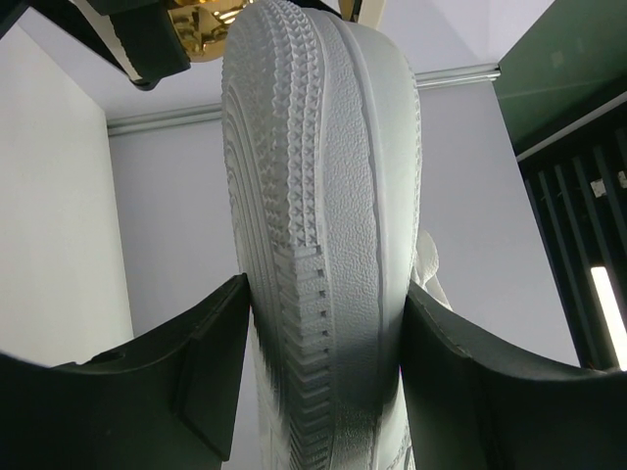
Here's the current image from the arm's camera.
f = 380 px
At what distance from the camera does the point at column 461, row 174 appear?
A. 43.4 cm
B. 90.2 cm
B
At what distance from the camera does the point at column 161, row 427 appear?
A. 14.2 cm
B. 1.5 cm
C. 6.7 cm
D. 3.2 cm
C
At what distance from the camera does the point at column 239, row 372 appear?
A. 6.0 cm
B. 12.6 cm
B
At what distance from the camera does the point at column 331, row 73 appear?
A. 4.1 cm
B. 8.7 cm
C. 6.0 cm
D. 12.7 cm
B
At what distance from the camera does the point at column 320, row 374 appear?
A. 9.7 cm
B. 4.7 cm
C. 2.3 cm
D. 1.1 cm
A
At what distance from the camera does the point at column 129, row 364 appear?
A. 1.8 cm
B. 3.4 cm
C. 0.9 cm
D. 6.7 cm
D
